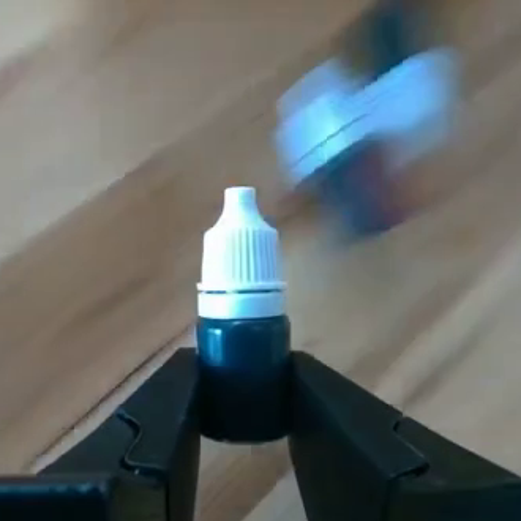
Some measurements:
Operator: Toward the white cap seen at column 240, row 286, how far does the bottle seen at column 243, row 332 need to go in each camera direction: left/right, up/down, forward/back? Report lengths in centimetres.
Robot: left 0.0 cm / up 0.8 cm / forward 0.2 cm
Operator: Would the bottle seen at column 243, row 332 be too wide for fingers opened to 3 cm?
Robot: no
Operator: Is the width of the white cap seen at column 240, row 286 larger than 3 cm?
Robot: no
